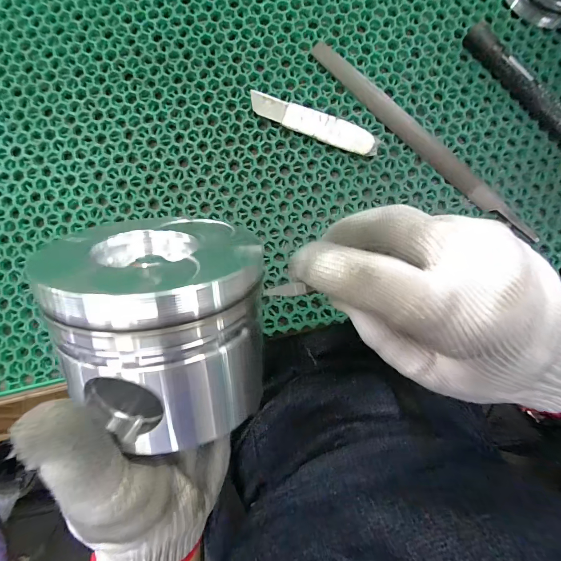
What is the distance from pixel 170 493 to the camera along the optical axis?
0.148 meters

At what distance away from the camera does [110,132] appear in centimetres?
25.5

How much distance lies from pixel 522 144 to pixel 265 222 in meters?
0.232

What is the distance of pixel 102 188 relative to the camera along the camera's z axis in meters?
0.252

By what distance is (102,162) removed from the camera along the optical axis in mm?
254

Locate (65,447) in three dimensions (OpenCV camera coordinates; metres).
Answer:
(-0.069, 0.054, 0.098)

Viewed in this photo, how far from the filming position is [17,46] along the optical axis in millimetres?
261

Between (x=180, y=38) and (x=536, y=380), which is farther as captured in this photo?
(x=180, y=38)

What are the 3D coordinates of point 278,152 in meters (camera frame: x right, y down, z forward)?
(-0.002, -0.108, 0.258)

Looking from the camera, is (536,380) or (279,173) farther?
(279,173)

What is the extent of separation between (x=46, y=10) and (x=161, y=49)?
0.342 feet

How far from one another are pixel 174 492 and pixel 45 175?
259mm

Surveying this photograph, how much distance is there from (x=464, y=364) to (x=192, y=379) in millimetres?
119

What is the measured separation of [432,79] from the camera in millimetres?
264

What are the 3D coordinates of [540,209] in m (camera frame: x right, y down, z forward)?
(0.223, -0.061, 0.261)

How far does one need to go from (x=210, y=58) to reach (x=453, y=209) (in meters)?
0.245

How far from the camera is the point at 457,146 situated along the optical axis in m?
0.263

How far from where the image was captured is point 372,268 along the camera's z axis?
0.111 m

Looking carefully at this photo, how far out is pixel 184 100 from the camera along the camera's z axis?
25.9 centimetres

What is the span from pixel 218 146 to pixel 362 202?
131mm
